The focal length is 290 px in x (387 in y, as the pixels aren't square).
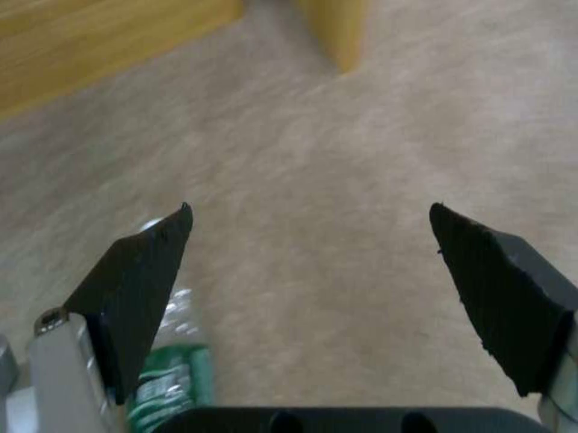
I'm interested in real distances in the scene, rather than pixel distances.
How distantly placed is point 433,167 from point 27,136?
51.8 centimetres

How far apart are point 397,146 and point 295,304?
7.89 inches

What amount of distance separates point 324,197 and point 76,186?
0.30m

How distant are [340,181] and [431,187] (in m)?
0.11

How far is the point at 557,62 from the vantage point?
426mm

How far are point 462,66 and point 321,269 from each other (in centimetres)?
32.0

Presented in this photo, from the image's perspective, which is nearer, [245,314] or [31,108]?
[245,314]

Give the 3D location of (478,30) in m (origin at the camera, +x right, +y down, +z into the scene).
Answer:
(0.293, -0.217, 0.452)

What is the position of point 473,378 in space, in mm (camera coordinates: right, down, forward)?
(171, 114, 270)

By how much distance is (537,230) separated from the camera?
326 mm

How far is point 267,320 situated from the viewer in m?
0.29

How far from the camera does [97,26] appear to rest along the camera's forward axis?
375 millimetres

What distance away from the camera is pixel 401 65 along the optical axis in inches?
16.65

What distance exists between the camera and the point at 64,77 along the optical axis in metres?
0.39

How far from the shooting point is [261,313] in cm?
29.2

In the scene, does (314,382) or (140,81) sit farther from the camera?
(140,81)

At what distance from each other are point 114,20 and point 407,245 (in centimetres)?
42.4

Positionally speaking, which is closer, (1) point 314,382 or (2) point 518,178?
(1) point 314,382

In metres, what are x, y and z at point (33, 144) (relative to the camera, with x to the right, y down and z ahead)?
(-0.329, -0.069, 0.371)

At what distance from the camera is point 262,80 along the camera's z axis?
41.1 centimetres

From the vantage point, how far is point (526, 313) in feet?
0.27
